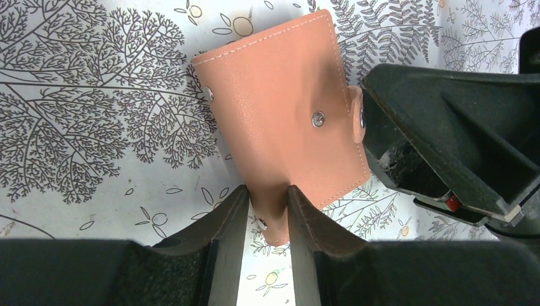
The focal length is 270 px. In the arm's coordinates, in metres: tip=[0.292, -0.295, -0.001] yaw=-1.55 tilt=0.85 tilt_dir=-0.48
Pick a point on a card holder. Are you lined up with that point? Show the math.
Card holder: pixel (287, 113)
Spot straight below the gripper: (267, 190)
Offset right in the image: about 0.006 m
Offset up in the image: about 0.041 m
Image right, in the arm's axes = (cos(yaw), sin(yaw)) = (cos(-1.55), sin(-1.55)) = (0.021, -1.000)
Image up, in the arm's axes = (-sin(yaw), cos(yaw)) = (1.000, 0.021)
Move = offset right * image right + offset up * image up = 0.006 * (0.021, -1.000) + 0.041 * (1.000, 0.021) = (0.041, -0.005) m
Target = tip + move = (0.292, -0.295) + (0.041, -0.005) = (0.333, -0.300) m
Distance to move = sqrt(0.041^2 + (-0.005)^2) = 0.041 m
Lined up (within 0.02 m)? 0.041 >= 0.02, so no
